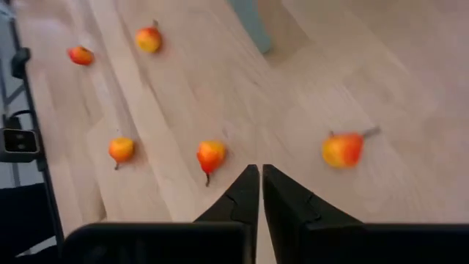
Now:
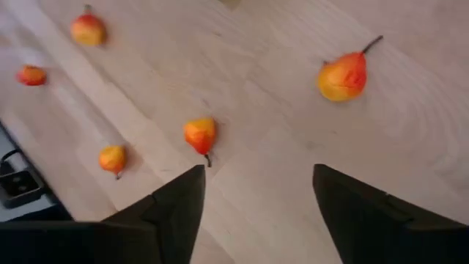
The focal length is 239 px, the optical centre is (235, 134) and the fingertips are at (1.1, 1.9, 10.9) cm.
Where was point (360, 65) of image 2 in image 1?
[358, 145]
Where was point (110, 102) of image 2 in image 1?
[140, 101]
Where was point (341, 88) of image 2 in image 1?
[339, 157]
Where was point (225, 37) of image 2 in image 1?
[260, 86]
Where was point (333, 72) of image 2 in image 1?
[336, 143]
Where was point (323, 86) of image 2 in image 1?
[325, 151]
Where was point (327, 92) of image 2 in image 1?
[327, 156]
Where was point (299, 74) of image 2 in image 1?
[308, 135]
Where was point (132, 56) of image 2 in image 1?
[177, 72]
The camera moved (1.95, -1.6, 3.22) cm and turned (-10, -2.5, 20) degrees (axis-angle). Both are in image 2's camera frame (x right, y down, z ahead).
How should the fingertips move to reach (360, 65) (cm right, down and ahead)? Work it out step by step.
In image 1: (358, 145)
Lens distortion: small
With the camera's turn undone = (358, 145) rotated by (10, 2.5, -20) degrees = (363, 57)
Shift in y = 57 - 65 = -8 px, too small to triangulate
Depth by eye ~ 15.6 cm
Right of the camera = (x - centre x) * depth / focal length = (360 - 235) * 15.6 / 239 = 8.2 cm
Down from the camera = (y - centre y) * depth / focal length = (65 - 134) * 15.6 / 239 = -4.5 cm
Offset = (right, down, depth) - fingertips = (8.2, -4.5, 15.6) - (1.1, 1.9, 10.9) = (7.1, -6.4, 4.7) cm
Would closing now pinch that exact spot? no
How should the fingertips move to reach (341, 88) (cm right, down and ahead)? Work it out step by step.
In image 1: (339, 157)
Lens distortion: small
With the camera's turn undone = (339, 157) rotated by (10, 2.5, -20) degrees = (347, 76)
Shift in y = 76 - 88 = -12 px
Pixels from centre = 76 - 134 = -58 px
Depth = (focal length * move down - pixels from centre * move ahead) / shift = (239 * (-1.6) - (-58) * 3.22) / (-12) = (-382.4 - (-186.76)) / (-12) = -195.64 / (-12) = 16.3 cm
Right of the camera = (x - centre x) * depth / focal length = (341 - 235) * 16.3 / 239 = 7.2 cm
Down from the camera = (y - centre y) * depth / focal length = (88 - 134) * 16.3 / 239 = -3.1 cm
Offset = (right, down, depth) - fingertips = (7.2, -3.1, 16.3) - (1.1, 1.9, 10.9) = (6.1, -5.0, 5.4) cm
Would closing now pinch that exact spot? no
